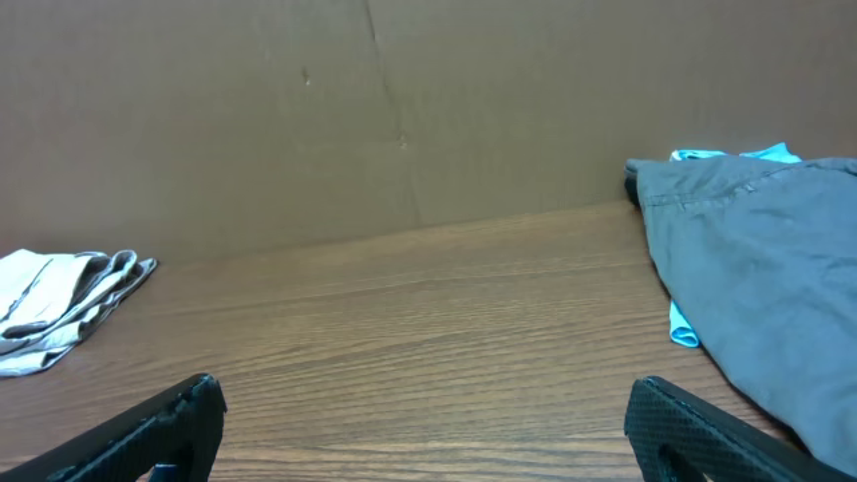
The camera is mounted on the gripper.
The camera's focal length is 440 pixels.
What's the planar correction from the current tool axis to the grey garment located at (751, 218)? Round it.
30 cm right, then 8 cm down

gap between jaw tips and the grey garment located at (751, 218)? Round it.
43 cm

